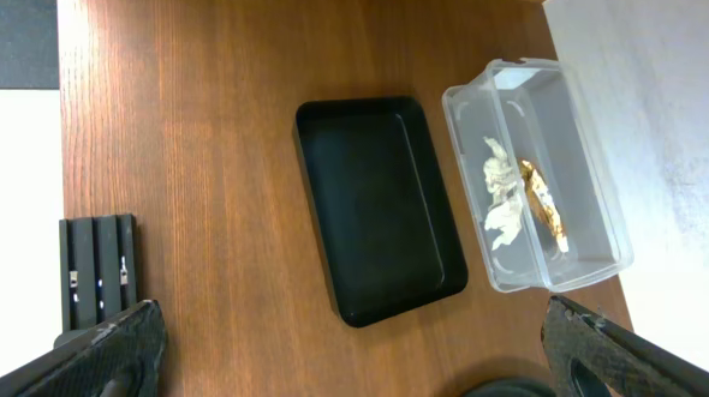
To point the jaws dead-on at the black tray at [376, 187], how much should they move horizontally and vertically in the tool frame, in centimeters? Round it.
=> right: 2 centimeters / down: 16 centimeters
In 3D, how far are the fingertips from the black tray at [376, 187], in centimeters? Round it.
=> 43 centimeters
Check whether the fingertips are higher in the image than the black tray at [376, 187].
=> no
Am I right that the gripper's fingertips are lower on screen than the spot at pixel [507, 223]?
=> yes
